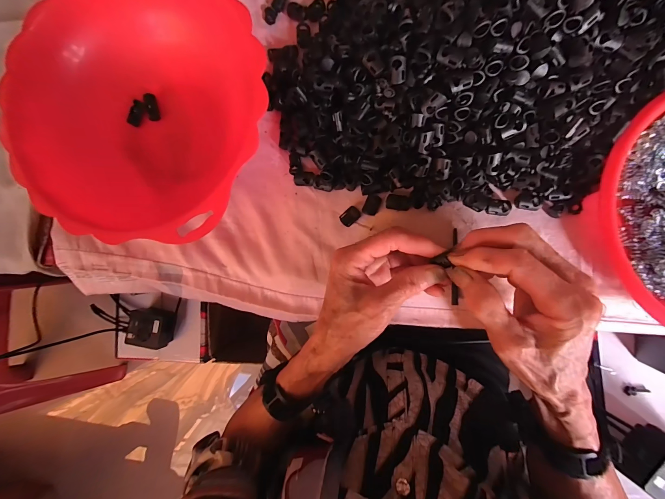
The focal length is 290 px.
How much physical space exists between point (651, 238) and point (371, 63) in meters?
0.279

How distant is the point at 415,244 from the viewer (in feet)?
0.730

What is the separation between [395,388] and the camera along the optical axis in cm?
35.1

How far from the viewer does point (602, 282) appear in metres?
0.257

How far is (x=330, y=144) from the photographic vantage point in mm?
279

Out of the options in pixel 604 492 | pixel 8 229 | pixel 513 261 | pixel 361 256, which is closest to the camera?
pixel 513 261

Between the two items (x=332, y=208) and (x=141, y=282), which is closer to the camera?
(x=332, y=208)

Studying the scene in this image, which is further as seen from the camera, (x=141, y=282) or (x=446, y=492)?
(x=141, y=282)

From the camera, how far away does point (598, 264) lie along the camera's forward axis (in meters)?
0.255

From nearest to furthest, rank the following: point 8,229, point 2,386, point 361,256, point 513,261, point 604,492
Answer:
point 513,261 < point 361,256 < point 604,492 < point 8,229 < point 2,386

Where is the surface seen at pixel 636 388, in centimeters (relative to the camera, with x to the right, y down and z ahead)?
(40.7, 18.6, 38.8)

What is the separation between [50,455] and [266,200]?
1140 mm

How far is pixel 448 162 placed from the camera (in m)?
0.250

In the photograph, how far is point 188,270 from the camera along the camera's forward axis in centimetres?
31.4

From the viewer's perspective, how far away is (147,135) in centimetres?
32.4

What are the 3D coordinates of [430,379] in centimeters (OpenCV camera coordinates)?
(12.7, 16.8, 37.4)

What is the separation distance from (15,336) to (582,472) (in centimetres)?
93.9

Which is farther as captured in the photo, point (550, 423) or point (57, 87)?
point (57, 87)

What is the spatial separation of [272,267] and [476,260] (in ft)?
0.619

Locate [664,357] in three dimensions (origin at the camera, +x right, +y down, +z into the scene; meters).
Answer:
(0.403, 0.131, 0.351)

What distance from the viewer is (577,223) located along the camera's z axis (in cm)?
26.0

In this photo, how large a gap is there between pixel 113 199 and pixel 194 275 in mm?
110

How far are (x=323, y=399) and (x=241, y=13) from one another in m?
0.356
